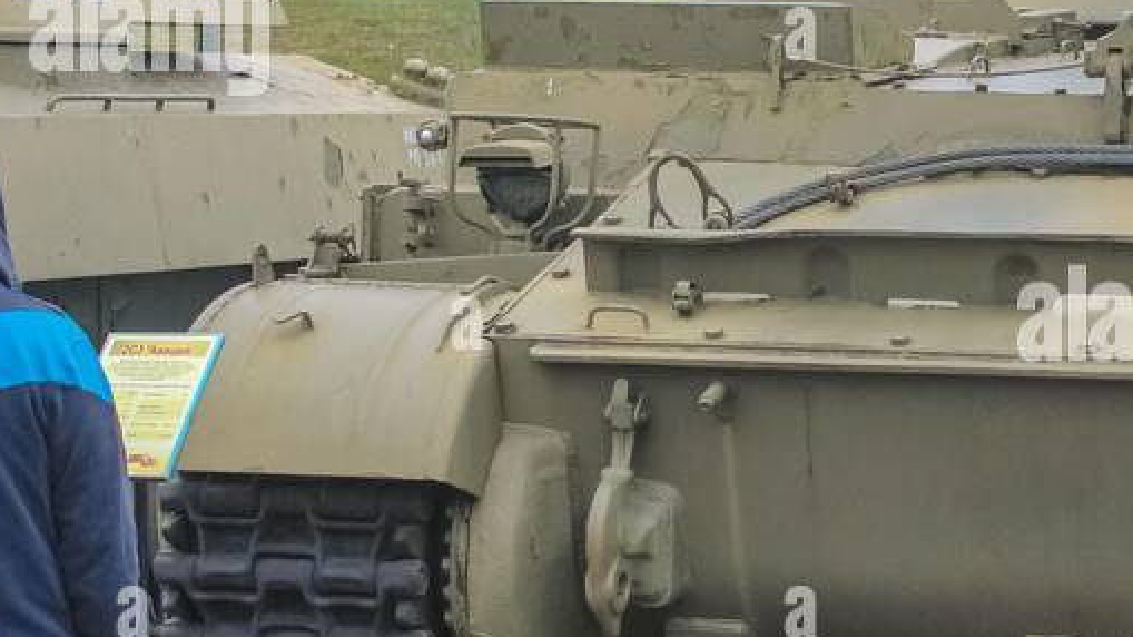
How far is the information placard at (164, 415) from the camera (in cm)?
753.5
